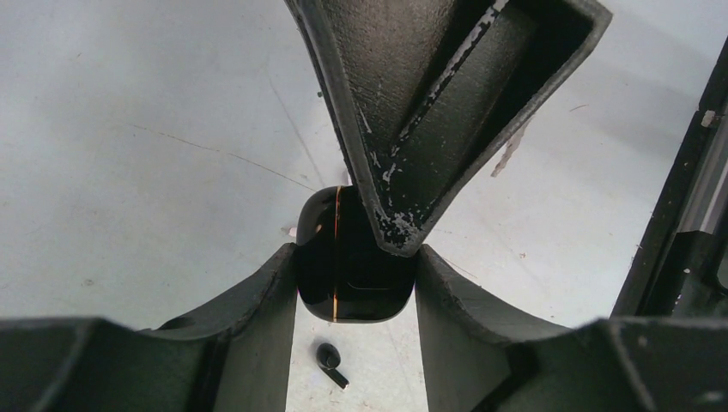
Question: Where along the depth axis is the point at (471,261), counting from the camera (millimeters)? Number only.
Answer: 253

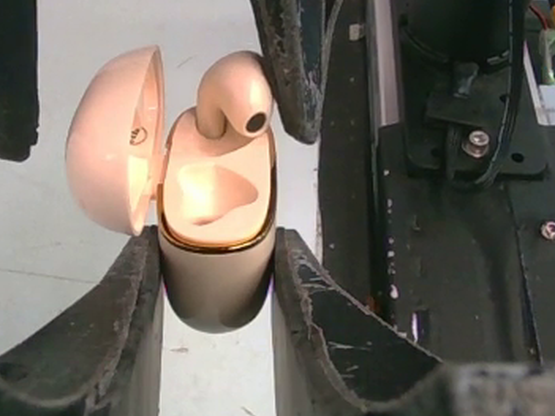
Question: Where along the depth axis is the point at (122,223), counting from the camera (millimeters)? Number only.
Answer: 117

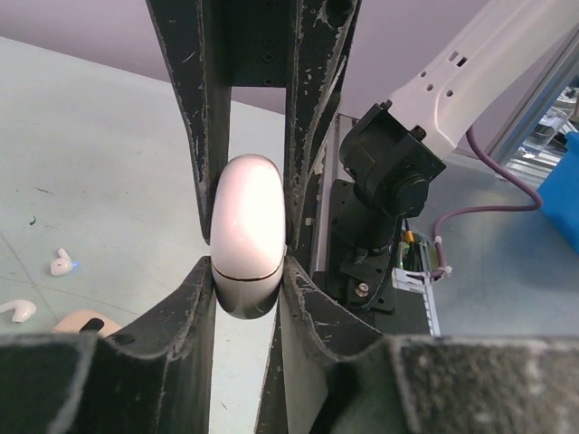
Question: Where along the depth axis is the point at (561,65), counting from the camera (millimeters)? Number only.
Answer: 597

